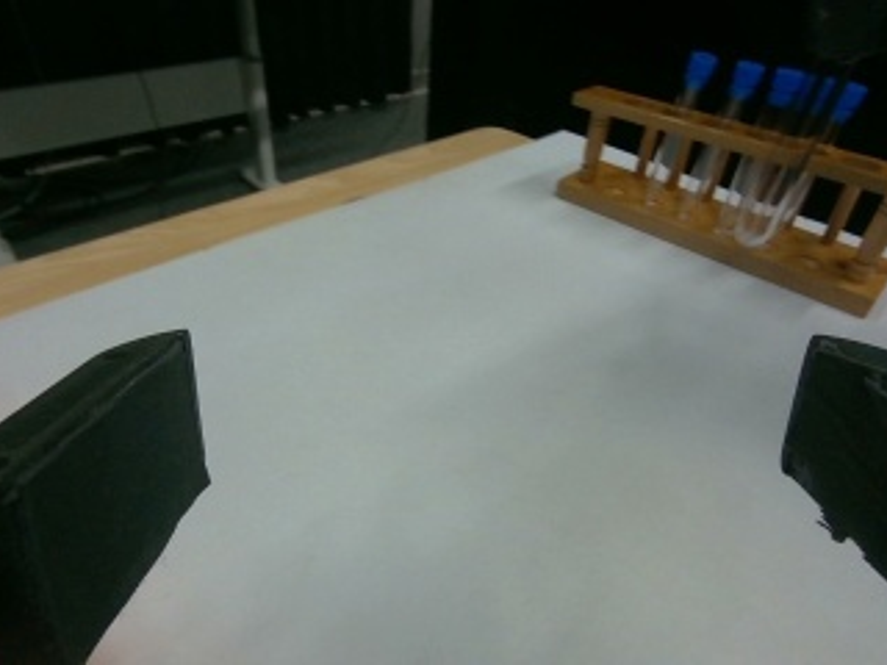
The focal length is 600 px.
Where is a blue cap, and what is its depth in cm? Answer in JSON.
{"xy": [747, 73], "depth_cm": 38.5}
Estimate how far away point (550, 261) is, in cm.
42.2
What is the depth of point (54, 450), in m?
0.06
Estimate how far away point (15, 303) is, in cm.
38.5
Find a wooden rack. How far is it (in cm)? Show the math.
Pixel: (841, 272)
Edges: (727, 265), (763, 132)
Size in the image = √((763 − 727)² + (265 − 132)²) = 138 px
Actual size ≈ 9.1 cm
Depth = focal length × actual size ÷ size in the image = 600 × 9.1 ÷ 138 = 39.6 cm
